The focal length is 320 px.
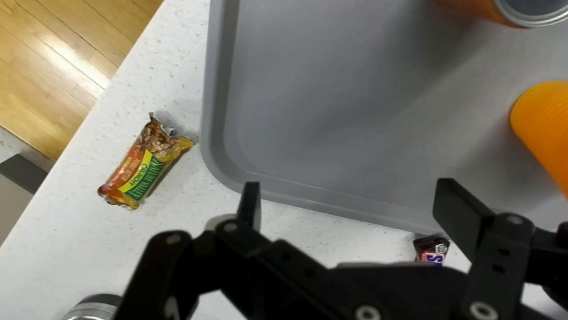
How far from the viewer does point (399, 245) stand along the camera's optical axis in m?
0.382

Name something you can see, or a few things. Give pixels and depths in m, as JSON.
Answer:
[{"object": "small dark candy bar", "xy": [431, 250], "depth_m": 0.337}, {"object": "granola bar", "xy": [140, 166], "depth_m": 0.322}]

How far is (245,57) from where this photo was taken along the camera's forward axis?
0.286 metres

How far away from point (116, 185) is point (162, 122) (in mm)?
84

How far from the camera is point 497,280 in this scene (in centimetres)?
7.8

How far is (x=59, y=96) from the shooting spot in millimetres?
1271

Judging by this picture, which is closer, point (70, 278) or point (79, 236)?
point (79, 236)

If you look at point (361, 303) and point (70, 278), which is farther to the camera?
point (70, 278)

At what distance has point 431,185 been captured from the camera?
0.334 m

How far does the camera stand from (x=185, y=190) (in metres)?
0.367

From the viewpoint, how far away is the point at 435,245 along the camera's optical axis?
0.336m

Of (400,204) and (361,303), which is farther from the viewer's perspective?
(400,204)

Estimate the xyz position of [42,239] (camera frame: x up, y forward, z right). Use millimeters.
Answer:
(-110, 426, -321)

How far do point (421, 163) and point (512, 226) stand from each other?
22.0cm

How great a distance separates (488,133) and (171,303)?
313 millimetres

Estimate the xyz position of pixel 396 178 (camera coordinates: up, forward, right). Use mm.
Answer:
(-23, 333, 113)

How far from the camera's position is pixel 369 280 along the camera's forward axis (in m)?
0.088

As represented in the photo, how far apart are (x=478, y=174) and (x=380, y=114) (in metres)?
0.120
